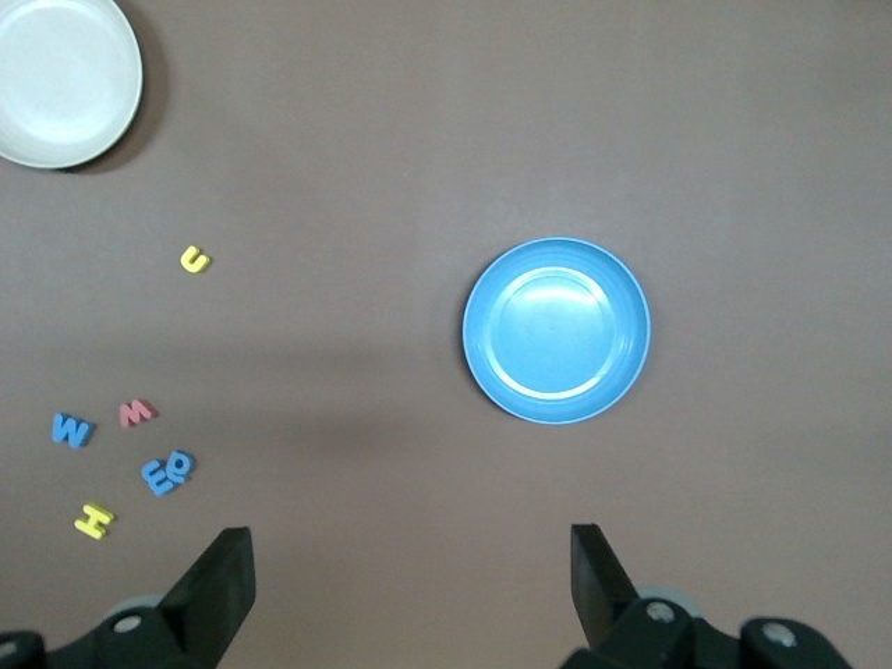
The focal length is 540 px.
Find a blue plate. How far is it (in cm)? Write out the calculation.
Position in the image: (555, 335)
Edges: (463, 330), (650, 330)
Apparent size = 650 - 463 = 187 px
True size ≈ 19.5 cm
Depth = focal length · true size / apparent size = 540 · 19.5 / 187 = 56.3 cm
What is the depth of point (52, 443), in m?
0.599
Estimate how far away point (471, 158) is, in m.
0.575
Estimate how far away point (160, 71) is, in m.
0.566
